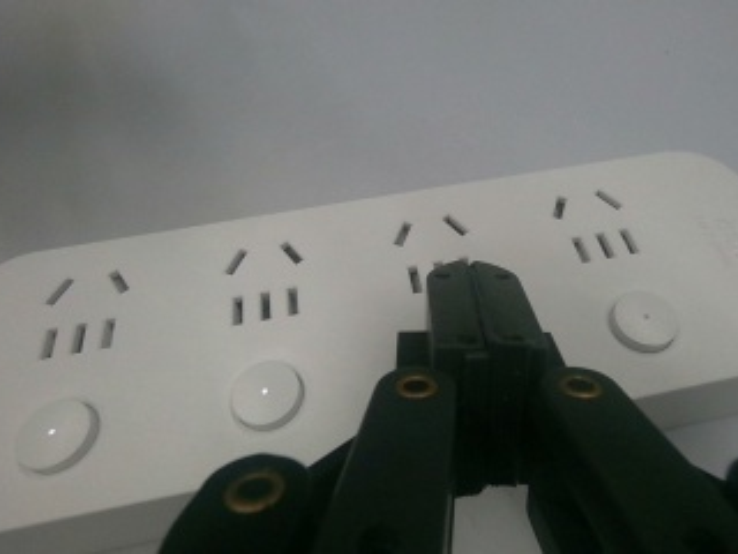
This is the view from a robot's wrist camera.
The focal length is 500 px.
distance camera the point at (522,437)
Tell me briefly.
73 millimeters.

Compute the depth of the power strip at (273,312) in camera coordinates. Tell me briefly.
Somewhere near 120 millimeters.

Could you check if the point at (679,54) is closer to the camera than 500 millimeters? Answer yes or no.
yes

